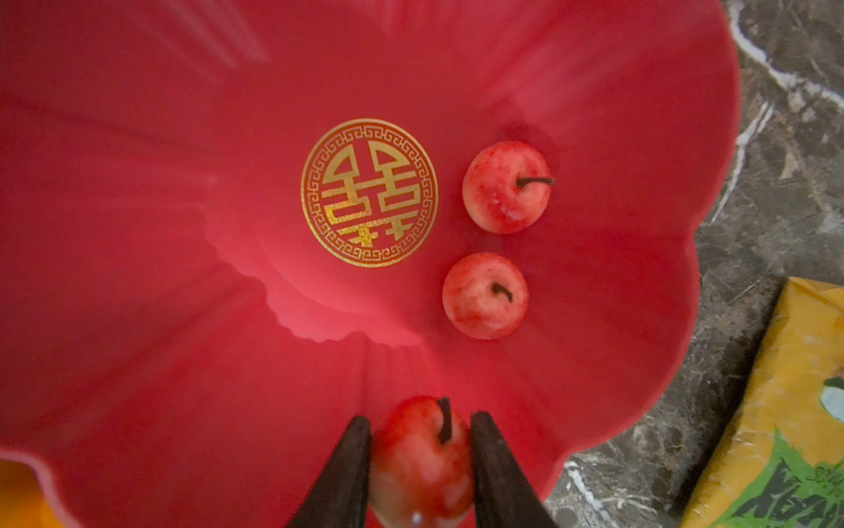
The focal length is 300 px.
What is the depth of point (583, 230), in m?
0.13
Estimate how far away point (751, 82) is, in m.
0.17
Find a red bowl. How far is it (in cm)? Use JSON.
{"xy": [206, 323], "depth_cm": 11.2}
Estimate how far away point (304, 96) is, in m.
0.12
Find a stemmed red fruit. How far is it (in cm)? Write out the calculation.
Position in the image: (508, 180)
Endpoints: (487, 148), (526, 226)
Apparent size = sqrt((526 - 487)^2 + (226 - 148)^2) = 87 px
Actual size: about 3.3 cm
Depth = focal length * actual size / apparent size = 300 * 3.3 / 87 = 11.4 cm
